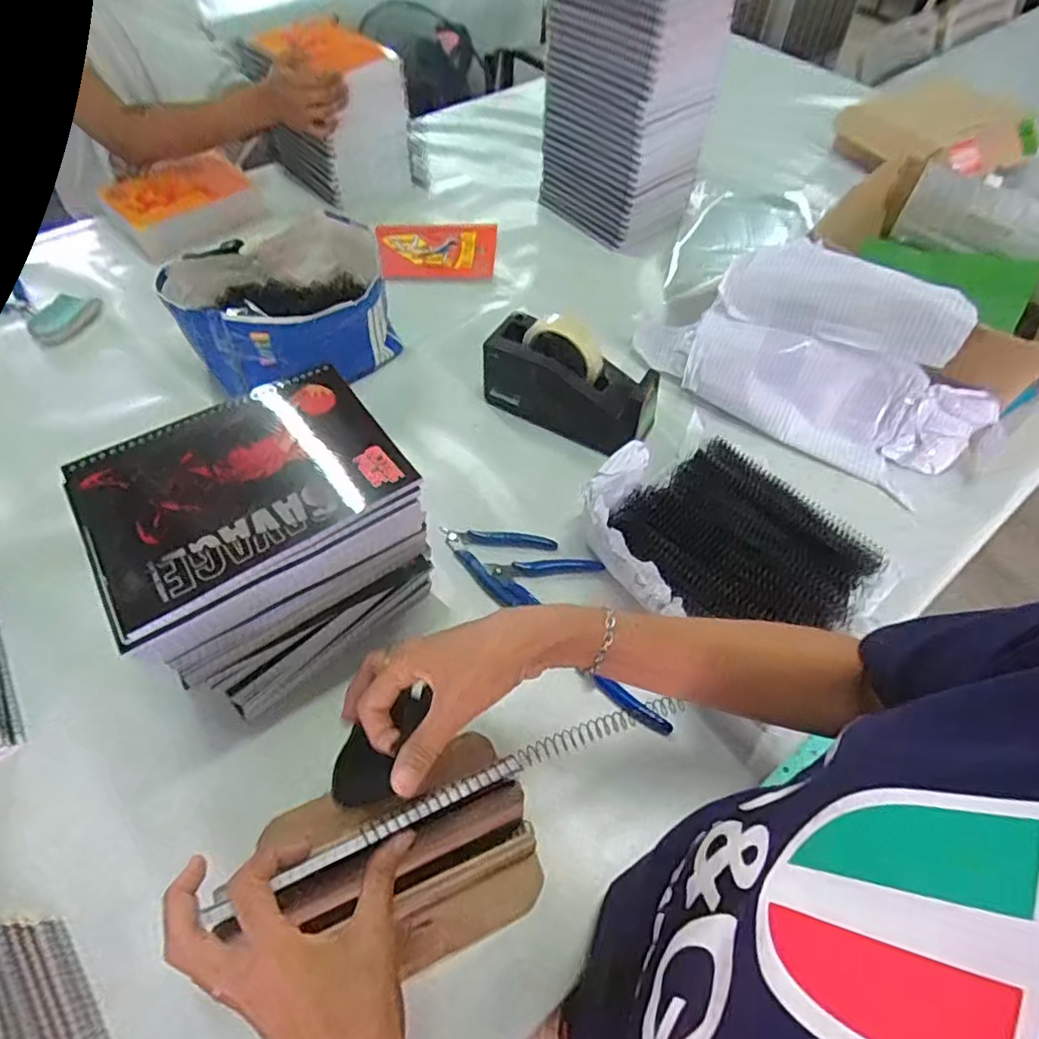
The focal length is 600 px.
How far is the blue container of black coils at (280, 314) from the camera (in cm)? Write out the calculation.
Edges: (168, 312), (378, 242)
True size ≈ 27.4 cm
Size in the image = sqrt((378 - 168)^2 + (312 - 242)^2) = 221 px
Distance from the camera = focal length * true size / size in the image = 600 * 27.4 / 221 = 74.4 cm
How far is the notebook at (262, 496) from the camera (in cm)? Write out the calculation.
Edges: (97, 589), (412, 464)
True size ≈ 23.0 cm
Size in the image = sqrt((412 - 97)^2 + (589 - 464)^2) = 339 px
Distance from the camera = focal length * true size / size in the image = 600 * 23.0 / 339 = 40.7 cm
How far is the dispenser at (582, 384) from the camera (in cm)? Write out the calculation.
Edges: (483, 343), (653, 422)
True size ≈ 22.1 cm
Size in the image = sqrt((653 - 483)^2 + (422 - 343)^2) = 187 px
Distance from the camera = focal length * true size / size in the image = 600 * 22.1 / 187 = 70.9 cm
